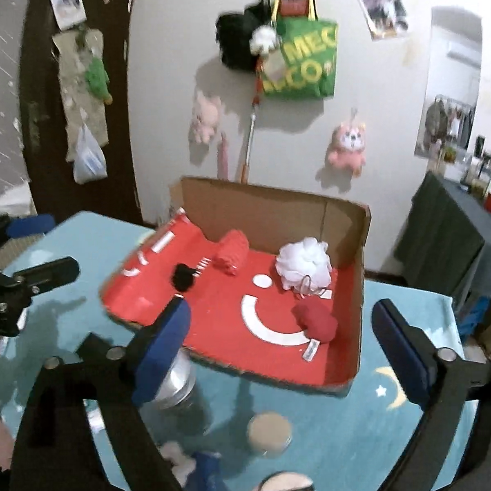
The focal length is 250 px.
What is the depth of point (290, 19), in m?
0.75
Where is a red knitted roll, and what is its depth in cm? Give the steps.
Pixel: (233, 250)
Opposite edges: (220, 269), (243, 233)
Apparent size = sqrt((243 - 220)^2 + (269 - 233)^2) = 43 px
True size ≈ 7.4 cm
Distance = focal length * true size / apparent size = 250 * 7.4 / 43 = 43.0 cm
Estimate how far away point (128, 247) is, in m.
0.48
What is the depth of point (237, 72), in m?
1.09
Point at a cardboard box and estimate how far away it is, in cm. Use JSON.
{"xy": [273, 213], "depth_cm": 44.7}
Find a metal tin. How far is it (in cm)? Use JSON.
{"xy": [175, 380], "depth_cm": 15.3}
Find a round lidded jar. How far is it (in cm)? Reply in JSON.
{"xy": [269, 434], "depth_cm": 16.2}
